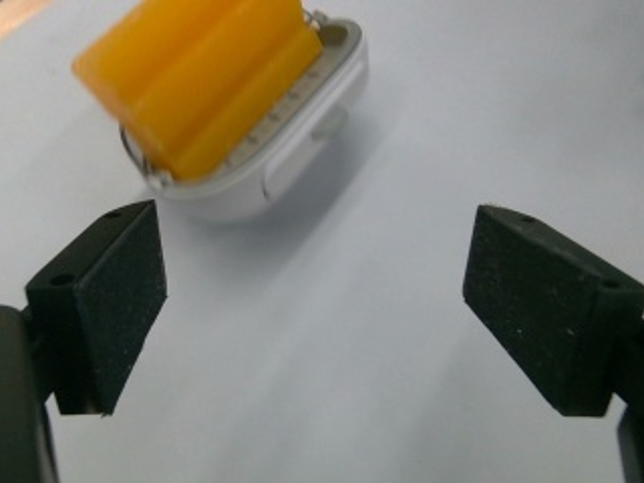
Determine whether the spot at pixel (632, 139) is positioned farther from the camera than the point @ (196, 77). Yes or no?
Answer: Yes.
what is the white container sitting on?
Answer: a pale, plain surface
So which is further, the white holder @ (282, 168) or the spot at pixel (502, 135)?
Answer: The spot at pixel (502, 135).
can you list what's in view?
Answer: there's an orange block on a white container with a metal wire, a pale surface, and two black gripper fingers.
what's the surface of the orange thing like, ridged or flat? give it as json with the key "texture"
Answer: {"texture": "ridged"}
